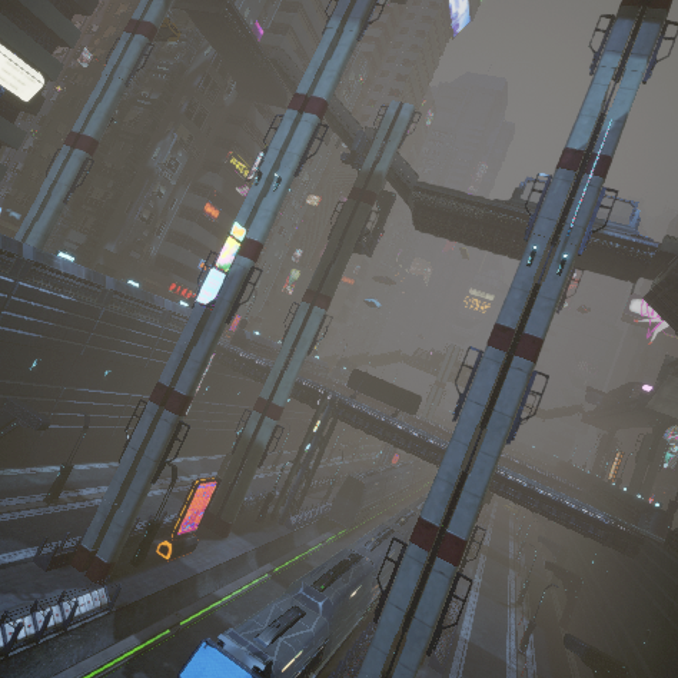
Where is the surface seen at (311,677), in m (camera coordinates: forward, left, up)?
(20.86, 1.11, -14.86)

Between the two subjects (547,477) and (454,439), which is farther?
(547,477)

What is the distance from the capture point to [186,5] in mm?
40321

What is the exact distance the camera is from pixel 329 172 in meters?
78.4

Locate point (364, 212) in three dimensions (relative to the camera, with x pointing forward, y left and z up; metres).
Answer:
(35.50, -2.09, 9.96)

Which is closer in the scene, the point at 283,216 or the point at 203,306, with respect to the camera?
the point at 203,306

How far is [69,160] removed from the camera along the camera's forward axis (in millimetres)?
31866

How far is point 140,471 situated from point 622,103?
29643mm

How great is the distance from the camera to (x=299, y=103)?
2614 centimetres

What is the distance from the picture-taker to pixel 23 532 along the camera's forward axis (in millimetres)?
26618

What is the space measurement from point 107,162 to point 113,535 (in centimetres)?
3886

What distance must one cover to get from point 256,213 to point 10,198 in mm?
41782

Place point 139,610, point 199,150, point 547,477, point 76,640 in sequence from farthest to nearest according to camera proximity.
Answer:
point 547,477, point 199,150, point 139,610, point 76,640

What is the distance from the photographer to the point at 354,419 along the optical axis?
40.1 meters

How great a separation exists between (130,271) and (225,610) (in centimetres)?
3528

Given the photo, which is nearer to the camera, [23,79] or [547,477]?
[23,79]

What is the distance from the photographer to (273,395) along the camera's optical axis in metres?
35.2

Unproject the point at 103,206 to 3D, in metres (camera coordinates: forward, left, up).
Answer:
(45.38, 22.05, 12.64)

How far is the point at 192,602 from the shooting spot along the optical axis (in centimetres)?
2660

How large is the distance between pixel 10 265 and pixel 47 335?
5.09 m

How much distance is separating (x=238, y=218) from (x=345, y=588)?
21.3 meters

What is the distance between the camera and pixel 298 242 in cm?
7827

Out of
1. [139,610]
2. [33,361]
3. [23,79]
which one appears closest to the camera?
[139,610]
